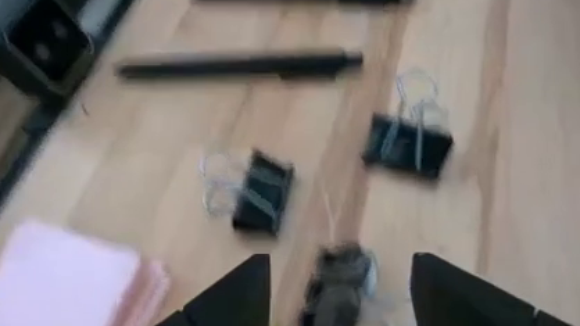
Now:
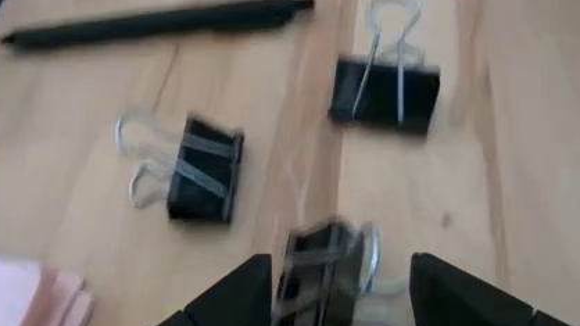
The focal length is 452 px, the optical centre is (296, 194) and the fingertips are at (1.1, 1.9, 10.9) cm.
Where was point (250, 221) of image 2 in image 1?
[292, 236]
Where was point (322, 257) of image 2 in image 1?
[340, 269]
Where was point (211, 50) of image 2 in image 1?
[276, 92]
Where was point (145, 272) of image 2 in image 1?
[211, 266]
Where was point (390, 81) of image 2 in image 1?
[412, 137]
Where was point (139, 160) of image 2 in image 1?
[213, 178]
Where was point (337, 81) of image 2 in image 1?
[371, 132]
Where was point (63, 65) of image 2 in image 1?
[160, 94]
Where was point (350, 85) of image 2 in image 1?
[380, 136]
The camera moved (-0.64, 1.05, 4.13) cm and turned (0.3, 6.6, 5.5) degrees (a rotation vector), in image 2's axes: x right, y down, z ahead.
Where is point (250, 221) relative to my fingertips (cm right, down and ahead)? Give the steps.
In image 1: (292, 236)
Lens distortion: small
Without the rotation = (292, 236) rotated by (-0.3, -6.6, -5.5) degrees = (244, 241)
Shift in y = 241 - 221 = 20 px
Pixels from centre = 241 - 194 = 47 px
Depth = (focal length * move down - pixels from centre * move ahead) / shift = (452 * 1.05 - 47 * 4.13) / 20 = (474.6 - 194.11) / 20 = 280.49 / 20 = 14.0 cm
Right of the camera = (x - centre x) * depth / focal length = (250 - 296) * 14.0 / 452 = -1.4 cm
Down from the camera = (y - centre y) * depth / focal length = (221 - 194) * 14.0 / 452 = 0.8 cm
Offset = (right, down, depth) - fingertips = (-1.4, 0.8, 14.0) - (1.1, 1.9, 10.9) = (-2.5, -1.1, 3.1) cm
Would closing now pinch that exact spot? no
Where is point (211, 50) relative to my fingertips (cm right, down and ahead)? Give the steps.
In image 1: (276, 92)
Lens distortion: small
Without the rotation = (276, 92) rotated by (-0.3, -6.6, -5.5) degrees = (214, 98)
Shift in y = 98 - 50 = 48 px
Pixels from centre = 98 - 194 = -96 px
Depth = (focal length * move down - pixels from centre * move ahead) / shift = (452 * 1.05 - (-96) * 4.13) / 48 = (474.6 - (-396.48)) / 48 = 871.08 / 48 = 18.1 cm
Right of the camera = (x - centre x) * depth / focal length = (211 - 296) * 18.1 / 452 = -3.4 cm
Down from the camera = (y - centre y) * depth / focal length = (50 - 194) * 18.1 / 452 = -5.8 cm
Offset = (right, down, depth) - fingertips = (-3.4, -5.8, 18.1) - (1.1, 1.9, 10.9) = (-4.5, -7.7, 7.2) cm
Would closing now pinch that exact spot? no
